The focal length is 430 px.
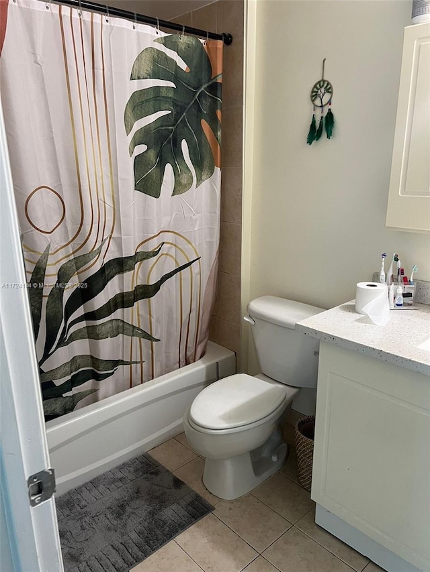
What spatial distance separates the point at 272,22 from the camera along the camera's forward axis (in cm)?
192

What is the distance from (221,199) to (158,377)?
98 centimetres

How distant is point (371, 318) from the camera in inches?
58.7

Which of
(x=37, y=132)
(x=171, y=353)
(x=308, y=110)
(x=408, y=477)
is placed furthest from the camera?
(x=171, y=353)

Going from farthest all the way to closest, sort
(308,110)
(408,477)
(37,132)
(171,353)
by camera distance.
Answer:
(171,353) > (308,110) > (37,132) > (408,477)

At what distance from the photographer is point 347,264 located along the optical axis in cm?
185

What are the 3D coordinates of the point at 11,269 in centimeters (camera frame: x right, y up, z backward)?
(-27, 2, -58)

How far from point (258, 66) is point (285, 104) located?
0.26 m

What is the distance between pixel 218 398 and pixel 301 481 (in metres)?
0.53

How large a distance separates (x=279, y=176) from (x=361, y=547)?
61.4 inches

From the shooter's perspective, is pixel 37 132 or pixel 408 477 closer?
pixel 408 477

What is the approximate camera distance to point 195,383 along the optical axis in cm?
225

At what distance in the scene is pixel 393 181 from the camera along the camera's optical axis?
146cm

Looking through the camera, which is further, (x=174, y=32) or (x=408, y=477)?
(x=174, y=32)

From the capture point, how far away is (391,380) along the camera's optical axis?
1271mm

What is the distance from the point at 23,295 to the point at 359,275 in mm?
1497

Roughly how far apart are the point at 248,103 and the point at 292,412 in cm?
154

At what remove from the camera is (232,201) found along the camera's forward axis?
2.22 metres

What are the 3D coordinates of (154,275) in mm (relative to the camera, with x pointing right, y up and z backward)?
(-284, 47, -2004)

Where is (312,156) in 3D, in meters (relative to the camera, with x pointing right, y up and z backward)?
(0.43, 0.57, -1.88)

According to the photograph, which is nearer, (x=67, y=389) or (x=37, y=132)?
(x=37, y=132)

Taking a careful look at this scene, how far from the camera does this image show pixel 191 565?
1519 millimetres

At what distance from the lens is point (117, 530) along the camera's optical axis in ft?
5.44
